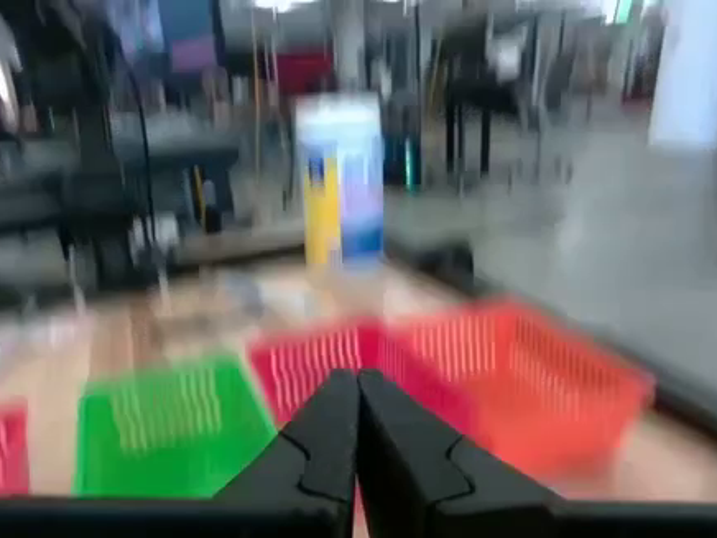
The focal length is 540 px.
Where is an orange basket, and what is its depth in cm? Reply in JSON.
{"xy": [513, 379], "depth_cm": 44.2}
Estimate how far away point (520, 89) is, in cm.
510.2
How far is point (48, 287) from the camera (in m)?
0.677
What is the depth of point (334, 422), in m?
0.079
